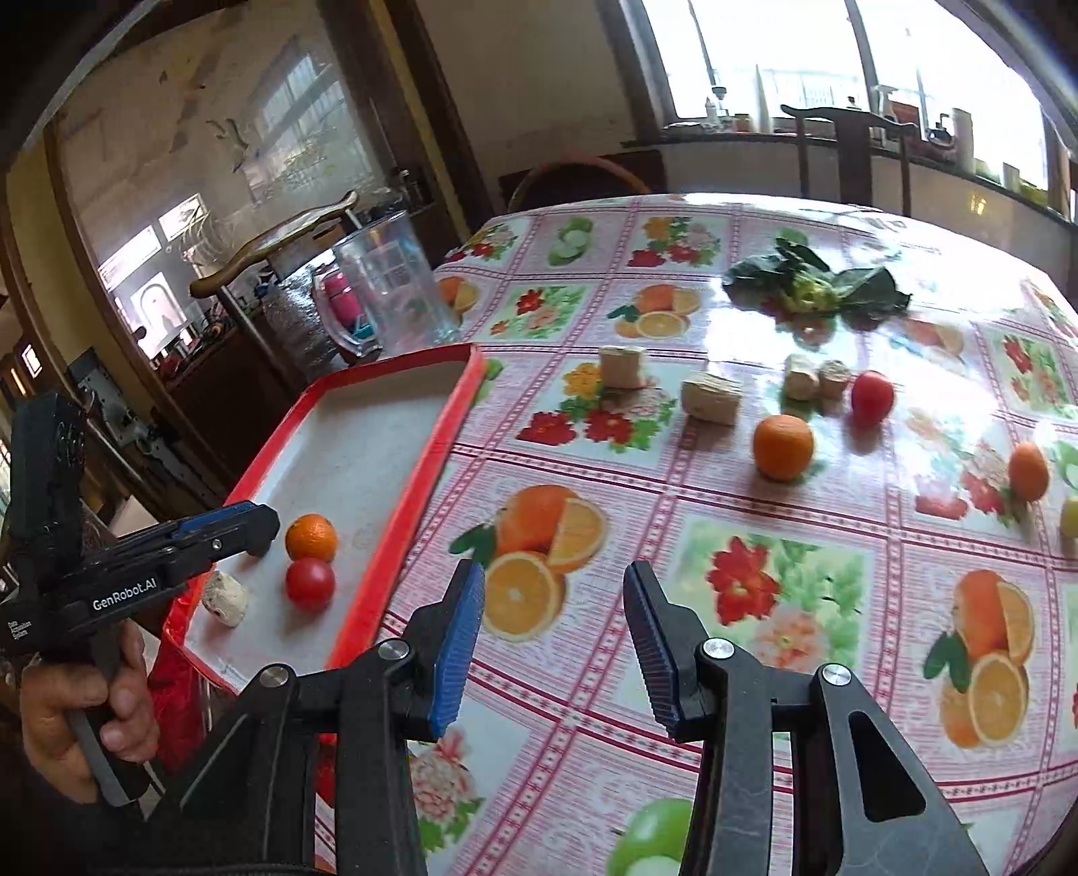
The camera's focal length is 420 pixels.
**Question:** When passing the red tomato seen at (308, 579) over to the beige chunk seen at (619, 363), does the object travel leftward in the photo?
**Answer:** no

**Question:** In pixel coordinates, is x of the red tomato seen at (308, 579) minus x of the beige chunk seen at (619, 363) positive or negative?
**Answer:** negative

